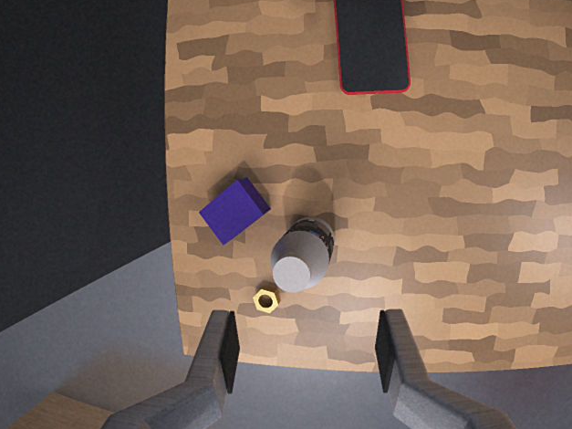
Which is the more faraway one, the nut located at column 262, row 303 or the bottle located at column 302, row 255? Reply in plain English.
The nut lies farther out.

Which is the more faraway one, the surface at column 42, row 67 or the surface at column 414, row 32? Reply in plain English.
The surface at column 42, row 67 lies farther out.

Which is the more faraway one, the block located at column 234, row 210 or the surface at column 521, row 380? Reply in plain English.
The surface at column 521, row 380 lies farther out.

